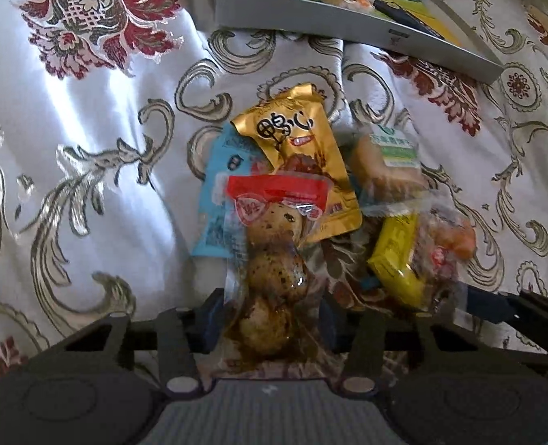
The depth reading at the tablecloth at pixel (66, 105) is 0.13 metres.
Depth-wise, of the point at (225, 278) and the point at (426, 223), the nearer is the point at (225, 278).
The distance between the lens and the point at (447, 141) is 0.24 metres.
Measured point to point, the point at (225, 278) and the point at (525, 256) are 0.27 metres apart.
